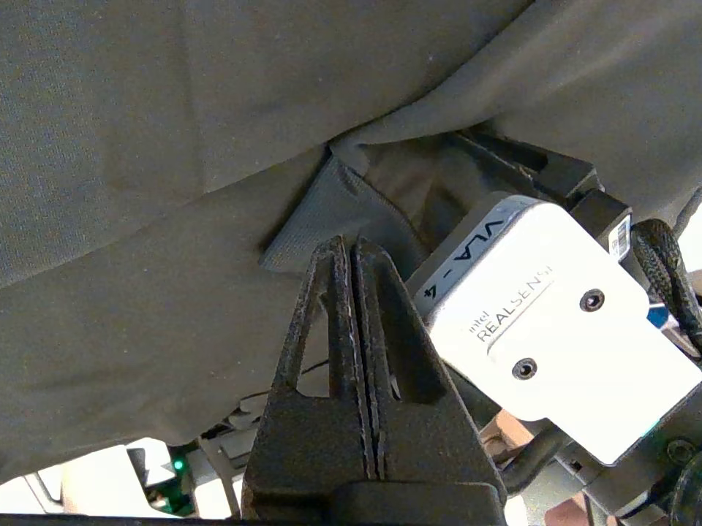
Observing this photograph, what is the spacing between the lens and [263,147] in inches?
6.70

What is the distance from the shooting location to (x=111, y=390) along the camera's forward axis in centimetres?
20.6

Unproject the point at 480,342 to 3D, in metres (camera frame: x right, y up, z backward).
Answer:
(0.033, -0.020, -0.125)

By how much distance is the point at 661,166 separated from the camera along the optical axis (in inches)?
10.82

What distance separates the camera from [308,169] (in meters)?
0.190

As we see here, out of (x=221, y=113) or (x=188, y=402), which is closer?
(x=221, y=113)

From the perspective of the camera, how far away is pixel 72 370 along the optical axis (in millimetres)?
188

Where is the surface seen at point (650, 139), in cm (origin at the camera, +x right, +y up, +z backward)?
(15.5, 6.4, -26.2)

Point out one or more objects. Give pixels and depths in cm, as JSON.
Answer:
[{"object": "garment", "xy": [57, 219], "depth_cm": 15.3}]

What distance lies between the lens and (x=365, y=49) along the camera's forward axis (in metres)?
0.172

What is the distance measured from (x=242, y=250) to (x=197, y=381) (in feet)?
0.259

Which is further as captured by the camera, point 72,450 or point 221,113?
point 72,450

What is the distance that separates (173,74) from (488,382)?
0.444ft

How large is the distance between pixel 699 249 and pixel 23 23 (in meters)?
0.511

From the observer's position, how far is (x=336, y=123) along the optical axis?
177mm

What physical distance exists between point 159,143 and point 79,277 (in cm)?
5.9

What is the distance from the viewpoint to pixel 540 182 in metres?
0.173

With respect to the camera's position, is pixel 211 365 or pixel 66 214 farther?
pixel 211 365
